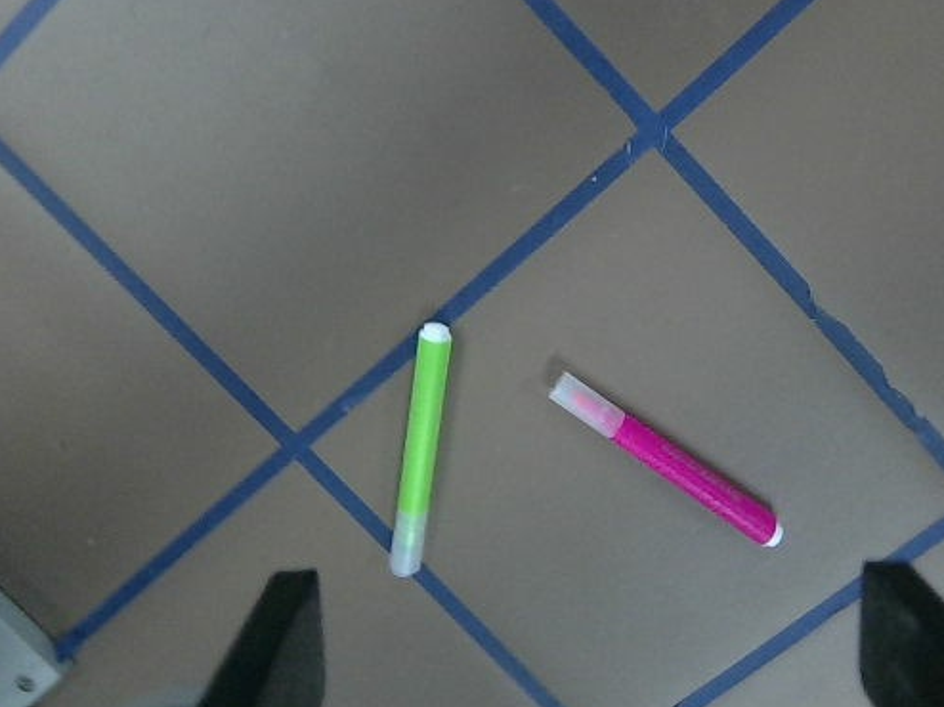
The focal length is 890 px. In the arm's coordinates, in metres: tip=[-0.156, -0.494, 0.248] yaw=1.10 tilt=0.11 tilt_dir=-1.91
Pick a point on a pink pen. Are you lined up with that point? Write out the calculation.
Pink pen: at (700, 482)
Going straight down, the gripper lands at: (605, 320)
Error right in the picture ≈ 0.044 m
Error up in the picture ≈ -0.078 m
Picture right, in the arm's axes = (cos(yaw), sin(yaw)) = (cos(1.10), sin(1.10)) = (0.454, 0.891)
Picture up, in the arm's axes = (-sin(yaw), cos(yaw)) = (-0.891, 0.454)
Move = error right × picture right + error up × picture up = 0.044 × (0.454, 0.891) + (-0.078) × (-0.891, 0.454) = (0.089, 0.004) m
Goal = tip + move = (-0.156, -0.494) + (0.089, 0.004) = (-0.067, -0.490) m
Distance to move = √(0.089² + 0.004²) = 0.089 m
Lined up (within 0.02 m)? 0.089 ≥ 0.02, so no
